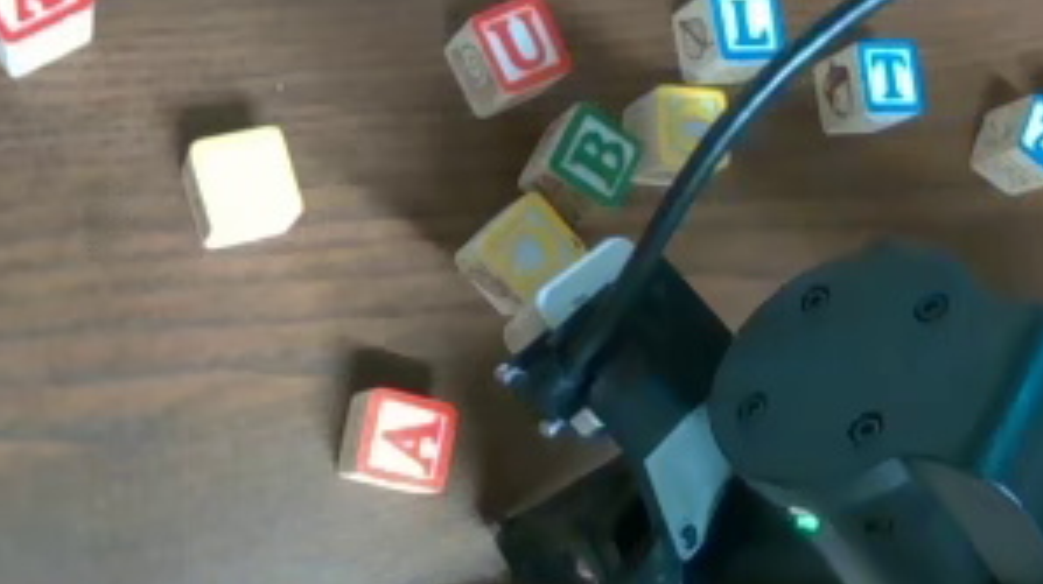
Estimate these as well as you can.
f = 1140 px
<question>Suppose the yellow cube seen at <519, 250> is to be moved into the blue-lettered cube seen at <729, 36>'s column of the photo. Is the needed shift toward the right?</question>
<answer>Yes.</answer>
<question>With a gradient filter shading the upper part of the frame, which of the blue-lettered cube seen at <729, 36> or the yellow cube seen at <519, 250> receives heavier shading?</question>
<answer>The blue-lettered cube.</answer>
<question>Pushing it toward the image centre, which direction does the blue-faced cube seen at <869, 89> go: left or right?</question>
<answer>Left.</answer>
<question>If you rotated this photo by 180 degrees, would the blue-faced cube seen at <869, 89> be the lower of the two, compared with the yellow cube seen at <519, 250>?</question>
<answer>Yes.</answer>
<question>Working right-to-left across the frame, which of the yellow cube seen at <519, 250> and the blue-lettered cube seen at <729, 36> gets handled last, the blue-lettered cube seen at <729, 36> or the yellow cube seen at <519, 250>?</question>
<answer>The yellow cube.</answer>
